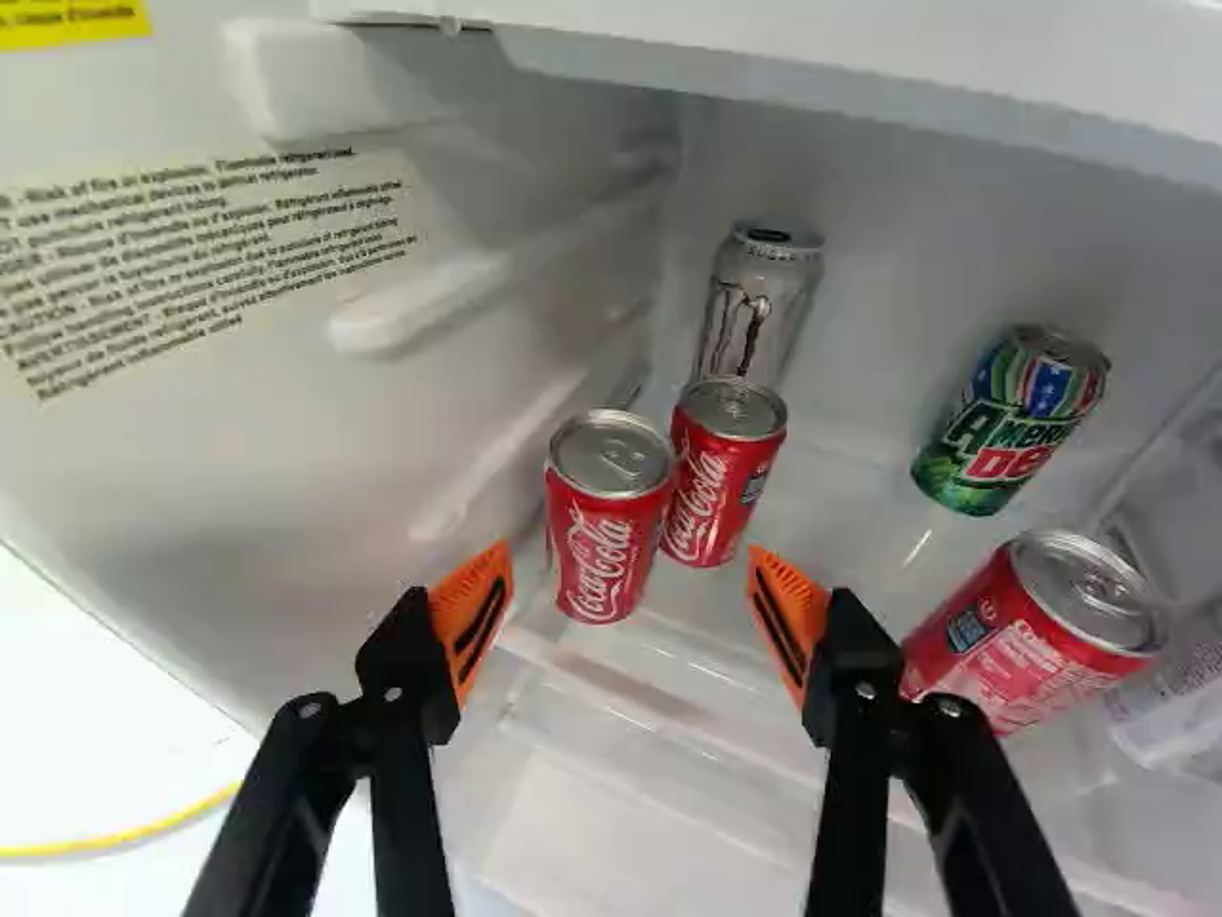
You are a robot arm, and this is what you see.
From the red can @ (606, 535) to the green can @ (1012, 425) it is 10 in.
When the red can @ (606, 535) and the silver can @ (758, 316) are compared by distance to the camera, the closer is the red can.
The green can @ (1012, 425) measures 3 in across.
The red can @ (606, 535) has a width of 2 in.
